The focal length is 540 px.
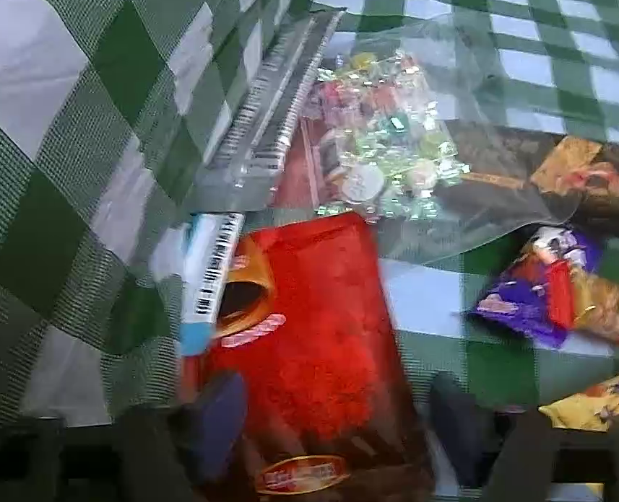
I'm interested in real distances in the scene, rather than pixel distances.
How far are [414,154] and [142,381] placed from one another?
0.460 ft

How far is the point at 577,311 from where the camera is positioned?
0.17 meters

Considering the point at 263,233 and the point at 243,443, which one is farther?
the point at 263,233

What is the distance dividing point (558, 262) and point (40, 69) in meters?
0.18

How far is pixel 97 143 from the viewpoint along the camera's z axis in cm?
13.7

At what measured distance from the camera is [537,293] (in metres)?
0.18

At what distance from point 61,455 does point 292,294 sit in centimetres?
11.7

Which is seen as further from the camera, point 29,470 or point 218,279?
point 218,279

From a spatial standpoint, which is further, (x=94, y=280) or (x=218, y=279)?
(x=218, y=279)

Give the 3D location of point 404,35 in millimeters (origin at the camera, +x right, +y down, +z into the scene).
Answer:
(59, -137, 318)

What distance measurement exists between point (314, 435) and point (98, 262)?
8.3cm

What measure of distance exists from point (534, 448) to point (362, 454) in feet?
0.27

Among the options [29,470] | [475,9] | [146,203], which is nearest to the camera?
[29,470]

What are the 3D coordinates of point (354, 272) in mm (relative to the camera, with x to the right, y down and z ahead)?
(16, 8, 192)

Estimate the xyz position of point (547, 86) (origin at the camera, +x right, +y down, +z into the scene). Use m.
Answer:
(0.141, -0.099, 0.289)

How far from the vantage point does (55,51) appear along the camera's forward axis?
0.11m

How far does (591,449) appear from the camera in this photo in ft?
0.26

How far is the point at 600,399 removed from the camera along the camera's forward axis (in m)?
0.15

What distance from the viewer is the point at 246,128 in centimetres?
24.1

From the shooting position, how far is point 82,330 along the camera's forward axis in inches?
5.60

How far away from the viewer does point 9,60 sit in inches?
3.92

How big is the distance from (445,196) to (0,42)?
16.7 cm

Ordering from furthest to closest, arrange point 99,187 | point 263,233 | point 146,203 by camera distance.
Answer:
1. point 263,233
2. point 146,203
3. point 99,187
